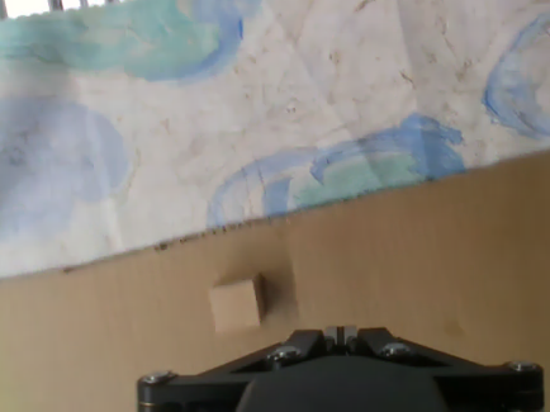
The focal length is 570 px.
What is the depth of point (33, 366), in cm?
42.6
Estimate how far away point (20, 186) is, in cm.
42.3
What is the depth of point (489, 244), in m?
0.424
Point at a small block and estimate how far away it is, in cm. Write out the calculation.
Position in the image: (236, 298)
Edge pixels: (211, 309), (261, 300)
Size in the image = √((261 - 211)² + (309 - 300)²) = 51 px
Actual size ≈ 3.5 cm
Distance = focal length · actual size / size in the image = 570 · 3.5 / 51 = 39.1 cm
